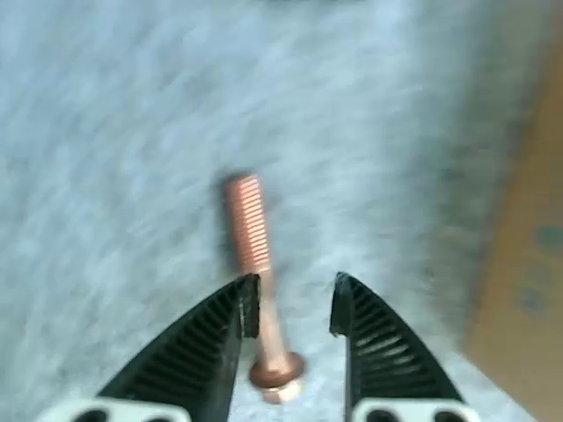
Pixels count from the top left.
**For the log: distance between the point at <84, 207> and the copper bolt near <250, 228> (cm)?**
4.9 cm.

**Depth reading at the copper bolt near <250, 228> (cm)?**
12.9 cm.

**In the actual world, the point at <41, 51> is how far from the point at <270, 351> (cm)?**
11.3 cm.

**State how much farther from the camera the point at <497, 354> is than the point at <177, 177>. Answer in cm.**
3.0 cm.

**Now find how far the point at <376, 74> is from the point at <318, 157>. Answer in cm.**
3.3 cm.

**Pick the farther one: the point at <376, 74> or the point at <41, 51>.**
The point at <376, 74>.

